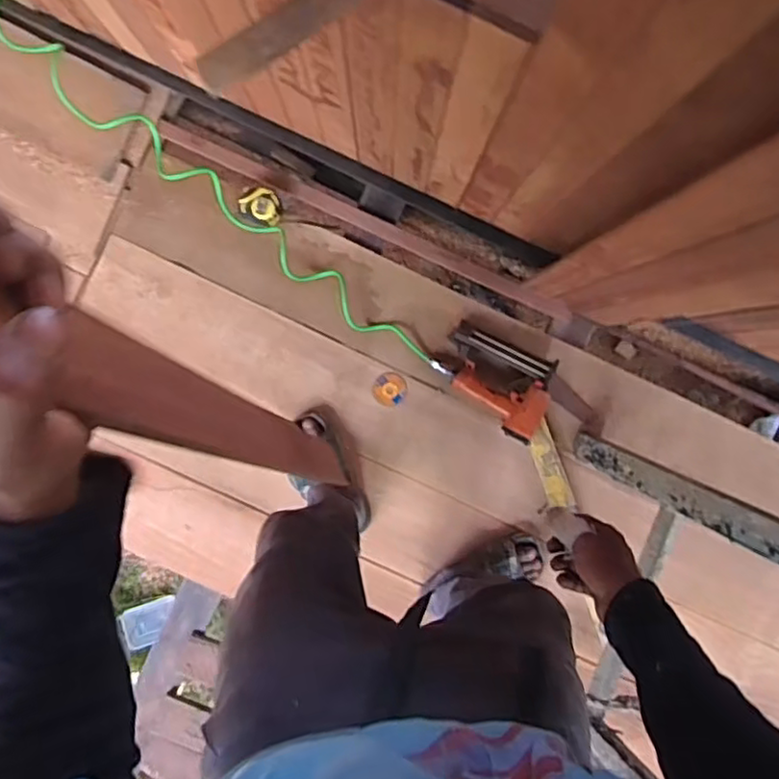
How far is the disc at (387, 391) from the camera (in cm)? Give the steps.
Edge pixels: (390, 371), (390, 407)
True size ≈ 7.2 cm
Apparent size = 407 - 371 = 36 px
Focal length ≈ 660 px
Distance = focal length · true size / apparent size = 660 · 7.2 / 36 = 132.0 cm
